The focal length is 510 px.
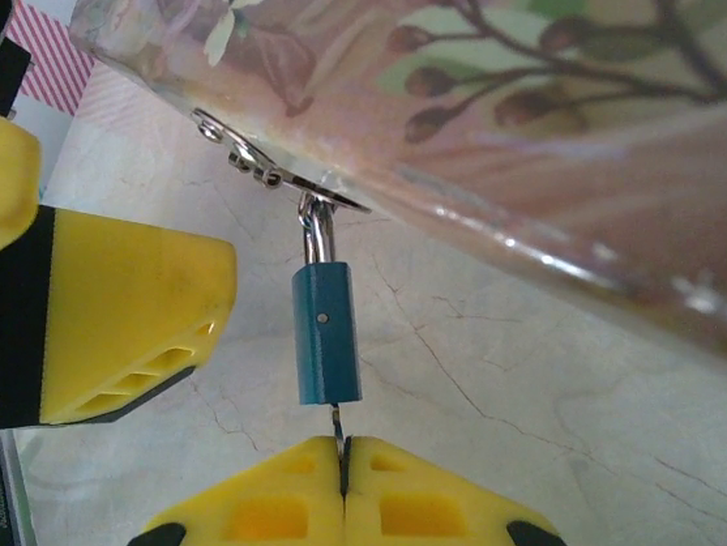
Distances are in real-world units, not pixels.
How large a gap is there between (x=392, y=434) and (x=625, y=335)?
0.064m

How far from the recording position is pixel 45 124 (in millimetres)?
550

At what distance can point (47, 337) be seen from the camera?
0.124 metres

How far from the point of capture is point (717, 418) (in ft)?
0.305

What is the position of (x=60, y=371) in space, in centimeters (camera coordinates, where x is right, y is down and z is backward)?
(-7.4, 2.4, -12.1)

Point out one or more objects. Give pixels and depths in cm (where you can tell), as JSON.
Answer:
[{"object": "small blue padlock", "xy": [324, 335], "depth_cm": 9.4}, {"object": "key", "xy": [338, 418]}, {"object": "pink tin", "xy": [512, 89]}]

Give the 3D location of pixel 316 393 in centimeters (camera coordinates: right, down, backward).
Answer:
(-0.8, 2.1, -9.0)

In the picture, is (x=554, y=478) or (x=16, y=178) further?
(x=554, y=478)

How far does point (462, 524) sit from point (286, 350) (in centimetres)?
12.0

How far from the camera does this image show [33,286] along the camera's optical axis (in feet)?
0.416

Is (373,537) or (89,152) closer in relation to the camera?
(373,537)

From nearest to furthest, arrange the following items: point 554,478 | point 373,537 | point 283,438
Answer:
point 373,537 → point 554,478 → point 283,438

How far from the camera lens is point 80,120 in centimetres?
49.2

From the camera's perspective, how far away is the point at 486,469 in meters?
0.119

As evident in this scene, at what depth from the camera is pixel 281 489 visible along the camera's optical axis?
7.2 centimetres

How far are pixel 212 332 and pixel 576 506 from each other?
87 mm

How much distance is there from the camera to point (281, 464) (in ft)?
0.259

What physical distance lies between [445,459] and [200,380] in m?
0.123
